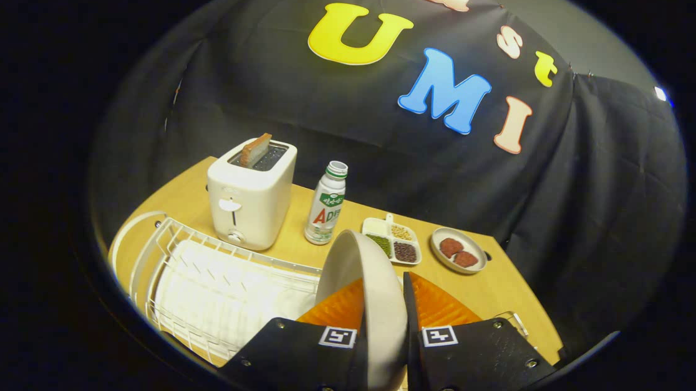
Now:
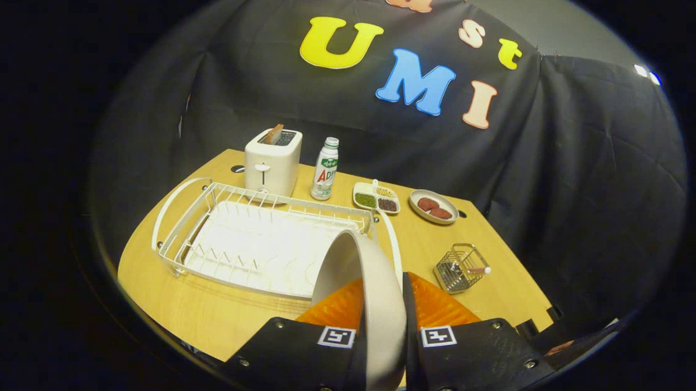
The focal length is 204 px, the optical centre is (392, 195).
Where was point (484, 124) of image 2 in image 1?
[516, 148]
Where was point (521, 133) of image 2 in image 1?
[551, 160]
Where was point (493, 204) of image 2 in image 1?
[513, 237]
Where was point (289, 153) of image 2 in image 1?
[269, 185]
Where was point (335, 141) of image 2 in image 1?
[342, 168]
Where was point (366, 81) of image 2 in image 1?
[388, 85]
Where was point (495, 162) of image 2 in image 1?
[521, 191]
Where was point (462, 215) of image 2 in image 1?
[487, 257]
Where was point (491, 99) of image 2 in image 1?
[526, 120]
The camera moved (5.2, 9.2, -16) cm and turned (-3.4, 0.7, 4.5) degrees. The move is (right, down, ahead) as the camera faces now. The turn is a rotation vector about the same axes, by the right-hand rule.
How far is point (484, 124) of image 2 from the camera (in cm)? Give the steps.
In image 1: (516, 148)
Lens distortion: too large to triangulate
Depth by eye ~ 97.0 cm
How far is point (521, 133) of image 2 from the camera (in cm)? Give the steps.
In image 1: (551, 160)
Lens distortion: too large to triangulate
Depth by eye ~ 101.0 cm
